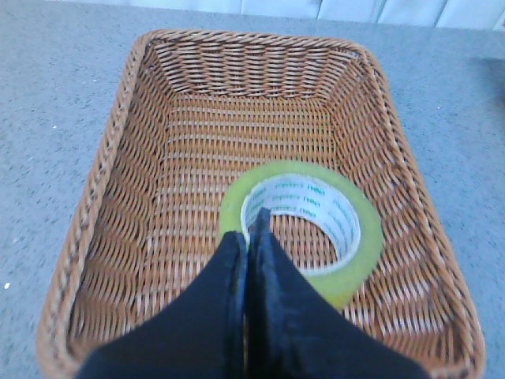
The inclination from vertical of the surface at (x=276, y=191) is 4°.
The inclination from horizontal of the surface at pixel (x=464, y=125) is 0°.
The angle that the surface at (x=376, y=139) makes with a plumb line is 28°.
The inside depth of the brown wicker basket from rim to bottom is 5.8 centimetres.
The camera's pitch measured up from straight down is 39°.
